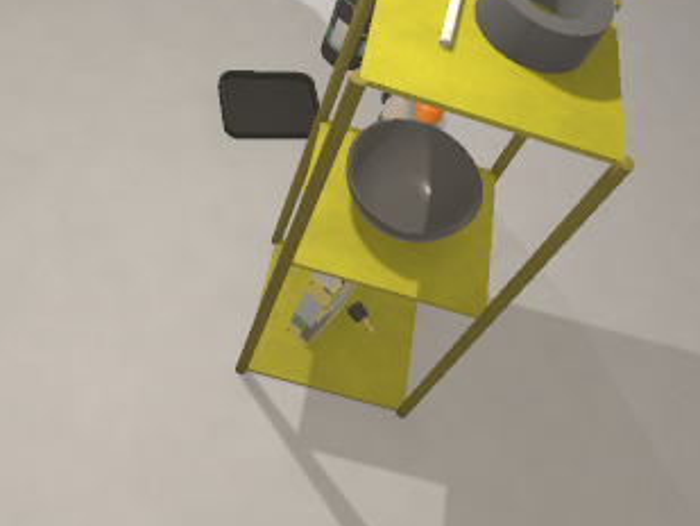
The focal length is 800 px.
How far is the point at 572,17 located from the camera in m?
0.718

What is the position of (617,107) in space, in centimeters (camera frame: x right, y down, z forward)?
(23.5, -13.5, 69.0)

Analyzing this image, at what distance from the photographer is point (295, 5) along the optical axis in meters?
1.512

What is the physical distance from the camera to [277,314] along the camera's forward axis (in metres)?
1.181

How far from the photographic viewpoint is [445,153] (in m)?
0.956

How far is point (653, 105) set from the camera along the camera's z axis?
64.67 inches

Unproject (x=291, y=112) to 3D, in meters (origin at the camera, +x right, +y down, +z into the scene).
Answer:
(-0.102, -0.260, 1.375)

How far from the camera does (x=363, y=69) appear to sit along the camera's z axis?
633 millimetres

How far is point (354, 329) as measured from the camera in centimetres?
120.1

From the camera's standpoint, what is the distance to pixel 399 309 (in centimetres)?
123.8

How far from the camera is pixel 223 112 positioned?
132.3 centimetres

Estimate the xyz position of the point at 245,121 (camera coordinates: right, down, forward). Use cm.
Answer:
(-17.5, -23.8, 134.0)
